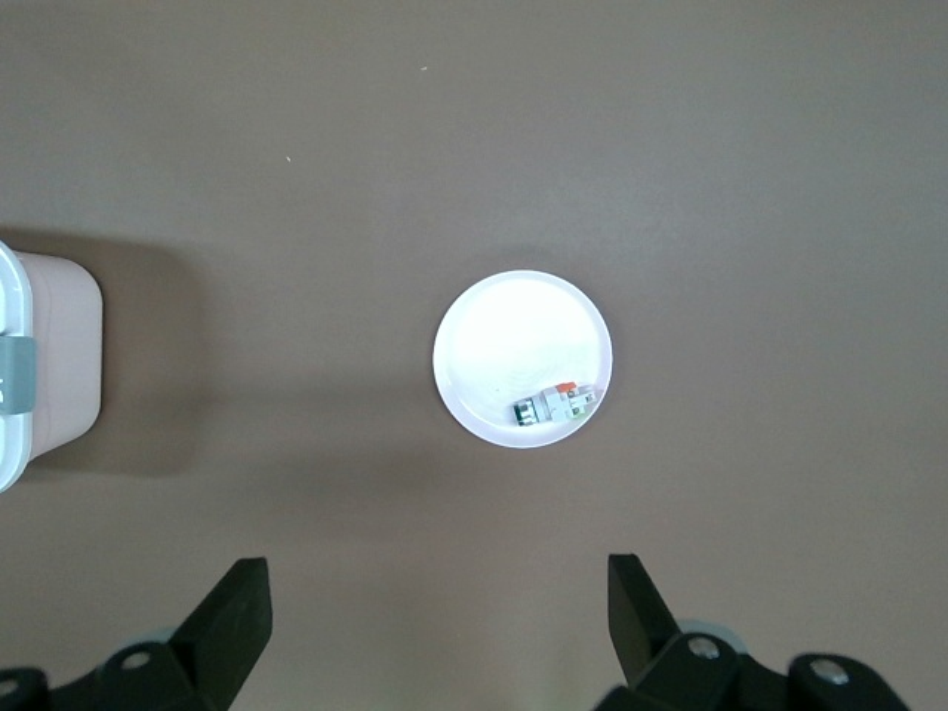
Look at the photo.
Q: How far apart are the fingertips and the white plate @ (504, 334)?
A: About 44 centimetres from the white plate @ (504, 334).
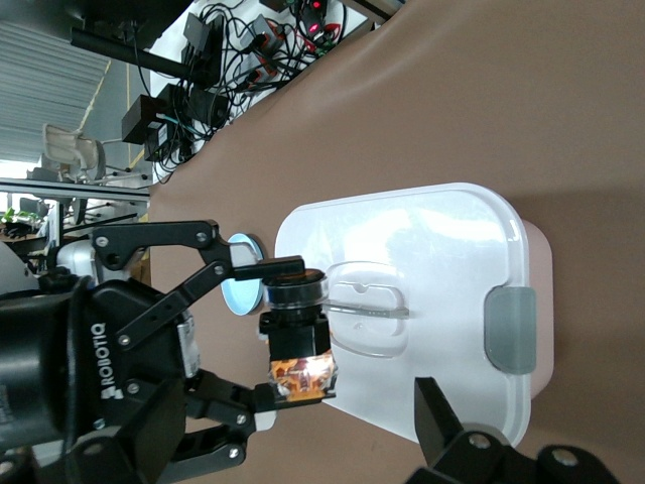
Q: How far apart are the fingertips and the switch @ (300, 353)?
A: About 6 centimetres from the switch @ (300, 353).
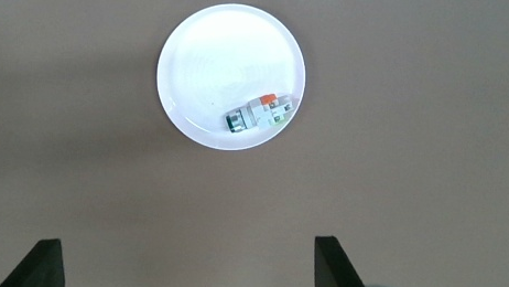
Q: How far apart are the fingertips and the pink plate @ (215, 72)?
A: About 38 centimetres from the pink plate @ (215, 72).
